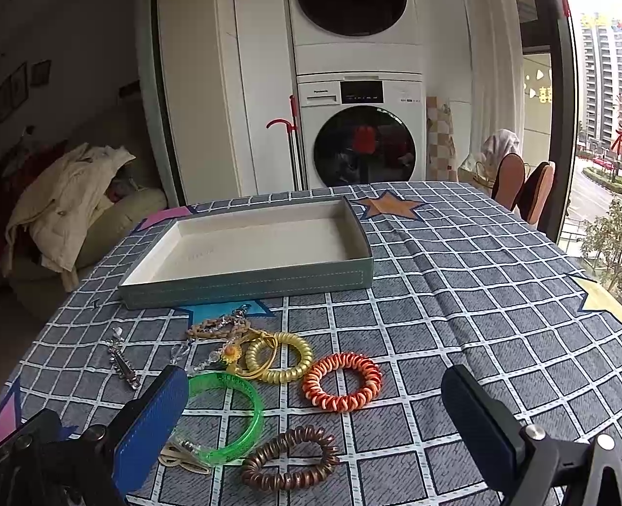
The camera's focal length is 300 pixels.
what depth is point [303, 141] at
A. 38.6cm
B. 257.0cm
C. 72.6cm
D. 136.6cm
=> D
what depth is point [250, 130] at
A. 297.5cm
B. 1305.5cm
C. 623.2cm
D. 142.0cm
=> D
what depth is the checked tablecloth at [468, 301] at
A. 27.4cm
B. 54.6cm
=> A
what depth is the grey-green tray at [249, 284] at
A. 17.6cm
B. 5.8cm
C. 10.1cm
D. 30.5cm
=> D
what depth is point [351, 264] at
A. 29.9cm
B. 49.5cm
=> A
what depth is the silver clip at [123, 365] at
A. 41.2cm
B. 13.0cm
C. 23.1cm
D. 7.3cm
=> C
